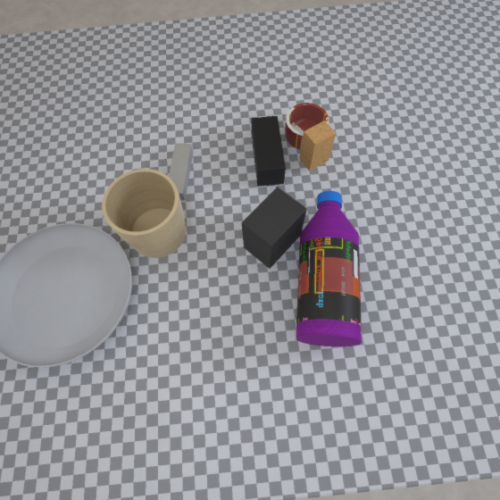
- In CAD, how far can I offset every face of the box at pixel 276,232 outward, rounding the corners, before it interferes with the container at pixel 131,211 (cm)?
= 7.1
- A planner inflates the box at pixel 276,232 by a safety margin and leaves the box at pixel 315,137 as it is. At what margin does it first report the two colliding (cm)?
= 8.4
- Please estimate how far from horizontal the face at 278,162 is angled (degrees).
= 0
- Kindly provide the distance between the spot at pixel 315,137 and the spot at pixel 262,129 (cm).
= 7.5
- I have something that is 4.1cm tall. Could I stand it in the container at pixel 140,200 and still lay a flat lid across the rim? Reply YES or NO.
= YES.
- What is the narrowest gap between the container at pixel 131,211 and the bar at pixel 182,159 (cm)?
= 1.2
